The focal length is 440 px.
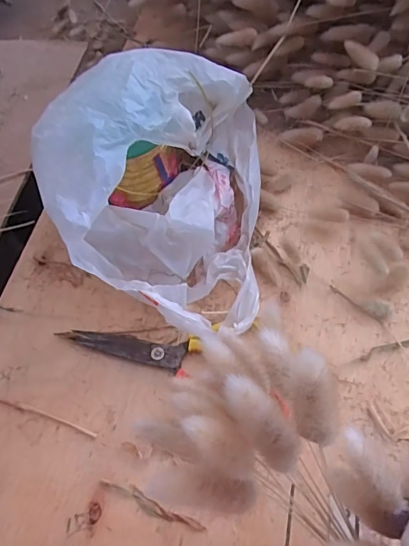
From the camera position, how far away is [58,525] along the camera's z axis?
33.4 centimetres

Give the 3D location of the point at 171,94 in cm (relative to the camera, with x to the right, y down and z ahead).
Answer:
(-3.0, -16.3, 40.2)

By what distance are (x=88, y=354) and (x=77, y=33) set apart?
0.69 metres

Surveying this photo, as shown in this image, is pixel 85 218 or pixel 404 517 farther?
pixel 85 218

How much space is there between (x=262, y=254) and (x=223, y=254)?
40 millimetres

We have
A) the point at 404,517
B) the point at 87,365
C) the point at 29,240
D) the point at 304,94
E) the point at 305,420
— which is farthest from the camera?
the point at 304,94

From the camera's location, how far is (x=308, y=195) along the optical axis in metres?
0.48

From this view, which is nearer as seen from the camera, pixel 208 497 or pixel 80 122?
pixel 208 497

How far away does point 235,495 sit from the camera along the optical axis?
181 mm

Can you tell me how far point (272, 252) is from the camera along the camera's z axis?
443 mm

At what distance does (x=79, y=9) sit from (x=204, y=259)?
0.79 m

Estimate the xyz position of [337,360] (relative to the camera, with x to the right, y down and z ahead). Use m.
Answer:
(0.116, 0.076, 0.384)

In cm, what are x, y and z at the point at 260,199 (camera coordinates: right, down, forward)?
(5.8, -7.6, 45.3)

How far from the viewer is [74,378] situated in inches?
15.47

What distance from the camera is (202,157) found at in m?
0.46

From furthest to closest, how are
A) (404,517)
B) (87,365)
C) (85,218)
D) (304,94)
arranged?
1. (304,94)
2. (87,365)
3. (85,218)
4. (404,517)

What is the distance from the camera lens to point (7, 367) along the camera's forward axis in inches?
15.75

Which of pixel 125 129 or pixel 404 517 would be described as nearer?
pixel 404 517

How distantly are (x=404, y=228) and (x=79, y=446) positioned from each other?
0.37 meters

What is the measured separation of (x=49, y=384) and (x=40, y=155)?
0.649 feet

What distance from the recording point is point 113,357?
1.294 ft

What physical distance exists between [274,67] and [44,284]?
37.4cm

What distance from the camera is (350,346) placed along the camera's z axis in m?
0.39
